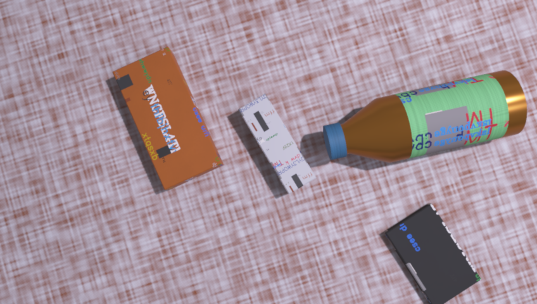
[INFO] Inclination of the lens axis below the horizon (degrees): 86 degrees
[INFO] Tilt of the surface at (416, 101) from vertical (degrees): 56 degrees
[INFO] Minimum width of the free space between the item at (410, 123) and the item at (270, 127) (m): 0.018 m
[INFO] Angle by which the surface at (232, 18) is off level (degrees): 0 degrees
